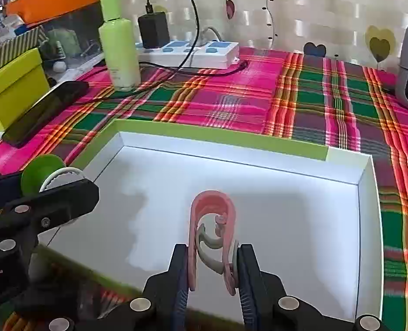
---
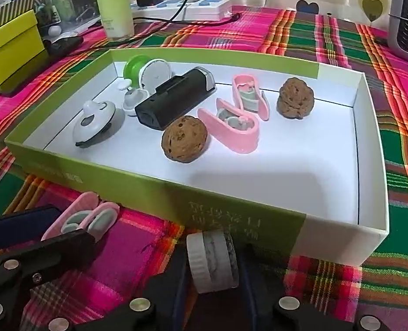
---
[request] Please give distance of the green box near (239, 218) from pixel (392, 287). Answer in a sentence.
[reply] The distance separating the green box near (239, 218) and pixel (392, 287) is roughly 8.9 cm.
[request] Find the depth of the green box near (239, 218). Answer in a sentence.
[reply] Relative to the camera, the green box near (239, 218) sits at a depth of 11.3 cm.
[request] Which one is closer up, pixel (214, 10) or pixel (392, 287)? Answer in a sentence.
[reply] Of pixel (214, 10) and pixel (392, 287), the camera is closer to pixel (392, 287).
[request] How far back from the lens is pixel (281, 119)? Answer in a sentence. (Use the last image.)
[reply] Pixel (281, 119) is at a depth of 19.3 cm.
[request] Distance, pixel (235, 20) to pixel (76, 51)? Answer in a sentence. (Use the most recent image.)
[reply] A straight line from pixel (235, 20) to pixel (76, 51) would be 25.6 cm long.
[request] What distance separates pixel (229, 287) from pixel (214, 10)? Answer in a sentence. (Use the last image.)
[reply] distance from pixel (229, 287) to pixel (214, 10) is roughly 40.5 cm
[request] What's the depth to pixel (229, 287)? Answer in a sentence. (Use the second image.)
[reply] The distance from the camera to pixel (229, 287) comes out to 10.3 cm.
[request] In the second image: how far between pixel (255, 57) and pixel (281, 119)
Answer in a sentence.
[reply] The distance from pixel (255, 57) to pixel (281, 119) is 5.7 cm.
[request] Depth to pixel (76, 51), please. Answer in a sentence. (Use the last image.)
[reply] The z-distance from the camera to pixel (76, 51) is 37.1 cm.
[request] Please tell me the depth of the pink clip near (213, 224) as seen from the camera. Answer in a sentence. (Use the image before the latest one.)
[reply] The distance from the camera to the pink clip near (213, 224) is 12.3 cm.
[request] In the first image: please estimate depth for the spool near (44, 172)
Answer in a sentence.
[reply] The camera sees the spool near (44, 172) at a depth of 13.5 cm.
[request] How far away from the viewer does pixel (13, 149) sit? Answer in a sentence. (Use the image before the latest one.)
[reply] The z-distance from the camera to pixel (13, 149) is 31.8 cm.
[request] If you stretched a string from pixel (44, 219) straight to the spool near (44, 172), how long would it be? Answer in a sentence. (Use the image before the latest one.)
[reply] Going straight from pixel (44, 219) to the spool near (44, 172) covers 4.4 cm.
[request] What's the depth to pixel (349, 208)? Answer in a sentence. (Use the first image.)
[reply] Along the camera's viewing axis, pixel (349, 208) is 19.0 cm out.
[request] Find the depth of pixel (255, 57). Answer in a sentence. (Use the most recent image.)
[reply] Pixel (255, 57) appears at a camera distance of 20.4 cm.
